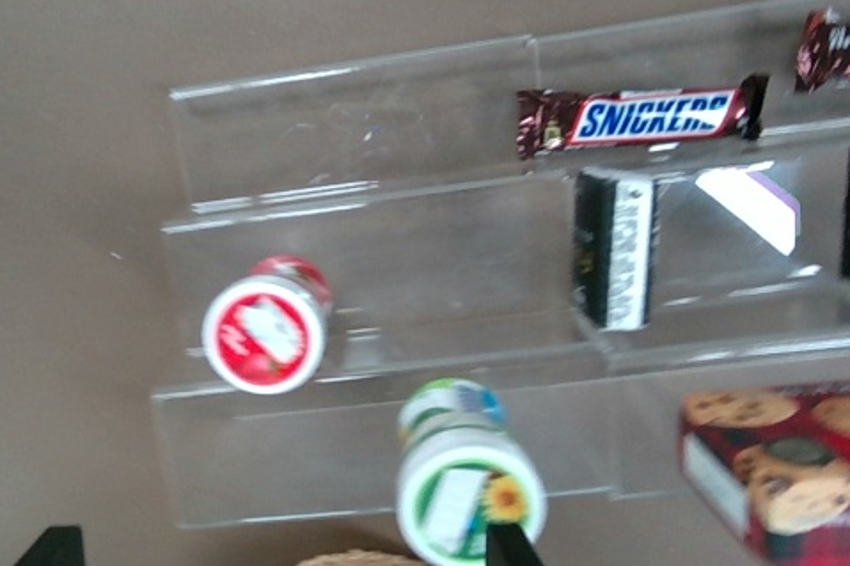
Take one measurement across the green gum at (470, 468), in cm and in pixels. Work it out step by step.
Actual size ≈ 5.4 cm
Endpoints: (396, 509), (517, 443)
Size in pixels = √((517 − 396)² + (509 − 443)²) = 138 px
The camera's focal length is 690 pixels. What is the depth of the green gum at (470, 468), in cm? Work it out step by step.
Distance = focal length × actual size / size in pixels = 690 × 5.4 / 138 = 27.0 cm
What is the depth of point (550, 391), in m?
0.343
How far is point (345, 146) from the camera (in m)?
0.463
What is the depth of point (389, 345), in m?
0.433
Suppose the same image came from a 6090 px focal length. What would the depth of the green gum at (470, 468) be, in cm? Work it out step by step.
Distance = focal length × actual size / size in pixels = 6090 × 5.4 / 138 = 238.3 cm
